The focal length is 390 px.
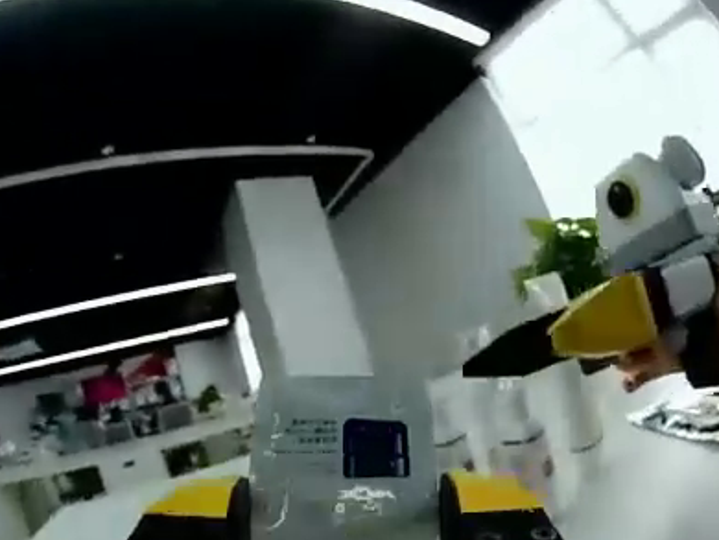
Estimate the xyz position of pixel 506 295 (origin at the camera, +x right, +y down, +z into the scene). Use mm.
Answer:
(1078, 176, 2729)

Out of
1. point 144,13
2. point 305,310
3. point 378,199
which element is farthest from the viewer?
point 378,199

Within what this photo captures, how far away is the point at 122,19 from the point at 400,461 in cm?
252.0

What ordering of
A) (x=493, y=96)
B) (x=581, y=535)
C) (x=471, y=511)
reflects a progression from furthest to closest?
(x=493, y=96) → (x=581, y=535) → (x=471, y=511)

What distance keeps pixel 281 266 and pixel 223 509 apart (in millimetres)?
3048

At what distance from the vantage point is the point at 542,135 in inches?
93.25

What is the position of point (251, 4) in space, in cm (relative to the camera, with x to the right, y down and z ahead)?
(-60.2, -159.2, 186.6)

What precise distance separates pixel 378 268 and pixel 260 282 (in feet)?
4.252

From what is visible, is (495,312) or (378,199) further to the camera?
(378,199)

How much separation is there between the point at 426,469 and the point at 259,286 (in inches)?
117.99

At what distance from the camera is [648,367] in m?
0.174

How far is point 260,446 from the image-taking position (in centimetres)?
10.9

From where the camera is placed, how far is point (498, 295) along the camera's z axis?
2777 mm

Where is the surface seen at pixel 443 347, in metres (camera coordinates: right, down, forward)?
(0.725, 0.655, 3.260)

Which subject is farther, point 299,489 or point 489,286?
point 489,286

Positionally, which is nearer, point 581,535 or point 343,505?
point 343,505

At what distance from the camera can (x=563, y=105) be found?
2190mm

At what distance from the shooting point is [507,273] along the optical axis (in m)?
2.698

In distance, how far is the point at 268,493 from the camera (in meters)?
0.099

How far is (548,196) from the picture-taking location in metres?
2.419

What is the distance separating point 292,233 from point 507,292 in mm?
1785

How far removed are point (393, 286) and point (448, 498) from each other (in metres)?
3.614

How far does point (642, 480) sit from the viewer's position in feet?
0.728
